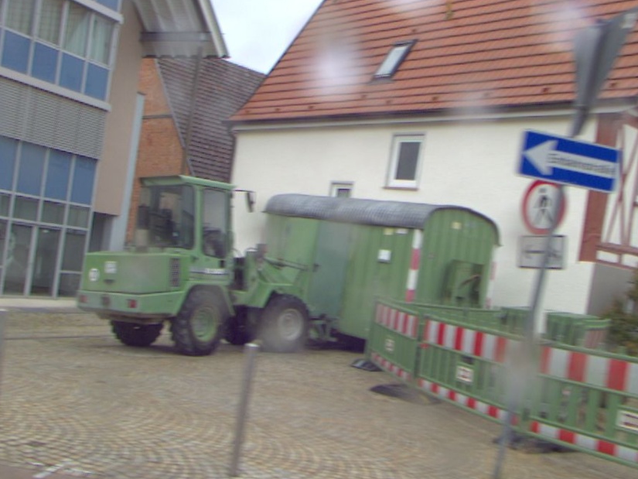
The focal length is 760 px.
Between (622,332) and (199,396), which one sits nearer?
(199,396)

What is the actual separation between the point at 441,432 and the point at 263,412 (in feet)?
6.01

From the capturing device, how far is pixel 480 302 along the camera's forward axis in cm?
1331

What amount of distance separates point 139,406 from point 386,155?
1200 cm

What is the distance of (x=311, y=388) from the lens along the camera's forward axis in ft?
30.4

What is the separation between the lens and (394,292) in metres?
12.9

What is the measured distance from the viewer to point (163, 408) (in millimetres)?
7232

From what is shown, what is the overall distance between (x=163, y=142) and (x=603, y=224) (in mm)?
28497

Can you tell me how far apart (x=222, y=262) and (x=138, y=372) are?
311 cm

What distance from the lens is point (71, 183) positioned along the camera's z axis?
23689 mm

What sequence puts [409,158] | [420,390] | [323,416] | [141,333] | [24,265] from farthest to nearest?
[24,265], [409,158], [141,333], [420,390], [323,416]

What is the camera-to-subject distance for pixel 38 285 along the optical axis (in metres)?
27.2

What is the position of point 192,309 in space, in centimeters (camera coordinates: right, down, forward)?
(-186, 99, 1111)

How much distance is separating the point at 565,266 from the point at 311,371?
15.6 ft

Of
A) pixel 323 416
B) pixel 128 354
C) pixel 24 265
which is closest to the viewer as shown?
pixel 323 416

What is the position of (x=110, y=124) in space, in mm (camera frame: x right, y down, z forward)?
(-7520, -3963, 27707)

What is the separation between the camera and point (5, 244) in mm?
26699

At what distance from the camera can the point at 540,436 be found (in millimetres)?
7137

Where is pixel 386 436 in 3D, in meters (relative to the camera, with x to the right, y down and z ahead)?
(0.64, 1.80, 7.16)

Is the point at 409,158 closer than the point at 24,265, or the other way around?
the point at 409,158

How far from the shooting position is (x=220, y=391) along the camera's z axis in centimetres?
844

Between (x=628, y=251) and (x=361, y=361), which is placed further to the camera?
(x=628, y=251)

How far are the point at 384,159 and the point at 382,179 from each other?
44 cm
